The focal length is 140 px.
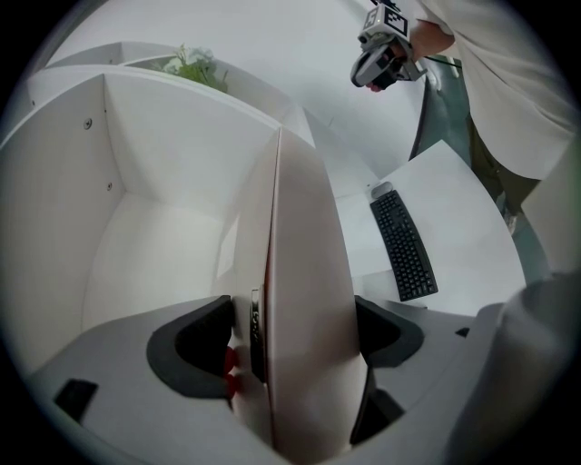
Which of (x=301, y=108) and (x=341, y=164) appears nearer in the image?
(x=301, y=108)

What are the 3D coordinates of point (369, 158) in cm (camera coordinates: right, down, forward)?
(51.2, -47.5, 77.8)

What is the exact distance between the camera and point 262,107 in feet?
1.012

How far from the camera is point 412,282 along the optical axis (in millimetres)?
367

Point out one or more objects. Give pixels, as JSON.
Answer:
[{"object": "box", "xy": [303, 272]}]

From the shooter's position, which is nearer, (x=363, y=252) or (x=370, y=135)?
(x=363, y=252)

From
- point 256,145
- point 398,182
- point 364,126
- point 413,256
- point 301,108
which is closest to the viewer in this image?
point 256,145

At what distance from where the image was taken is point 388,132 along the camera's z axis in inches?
23.56

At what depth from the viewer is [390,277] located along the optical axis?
0.446m

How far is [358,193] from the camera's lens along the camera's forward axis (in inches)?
25.54

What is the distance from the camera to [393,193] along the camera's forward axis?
50.7 centimetres

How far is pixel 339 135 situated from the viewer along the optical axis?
0.649 meters

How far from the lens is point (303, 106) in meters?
0.322

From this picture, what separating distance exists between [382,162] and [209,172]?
3.461ft

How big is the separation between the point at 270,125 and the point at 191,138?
10.6 cm

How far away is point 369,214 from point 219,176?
2.019ft

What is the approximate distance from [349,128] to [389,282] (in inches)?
30.53

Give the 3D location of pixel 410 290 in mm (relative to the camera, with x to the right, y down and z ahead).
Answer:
(414, 211, 364)
